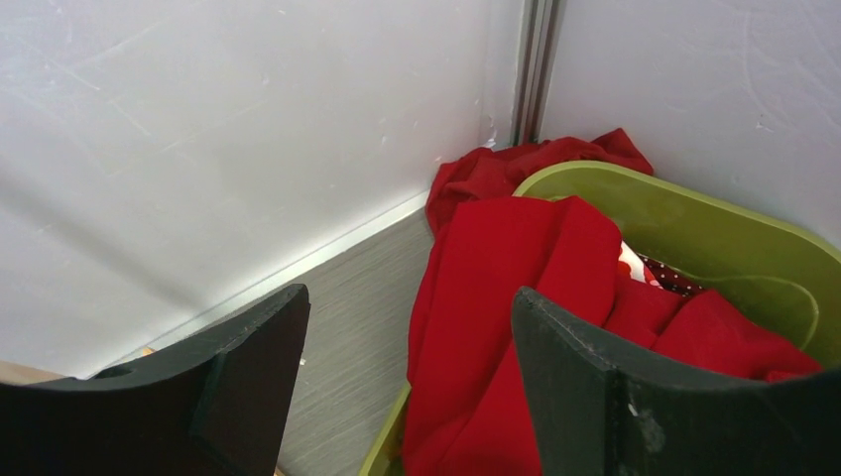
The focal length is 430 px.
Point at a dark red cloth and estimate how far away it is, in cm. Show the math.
Location: (486, 174)
Endpoints: (429, 198), (632, 143)
Size in the image = √((632 - 429)² + (198 - 143)²) = 210 px
Actual size ≈ 24.4 cm
Depth = focal length · actual size / size in the image = 430 · 24.4 / 210 = 50.0 cm
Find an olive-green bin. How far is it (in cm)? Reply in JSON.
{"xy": [749, 255], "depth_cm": 36.7}
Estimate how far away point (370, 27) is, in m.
0.376
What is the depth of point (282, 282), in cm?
55.6
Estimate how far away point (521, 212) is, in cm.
36.1
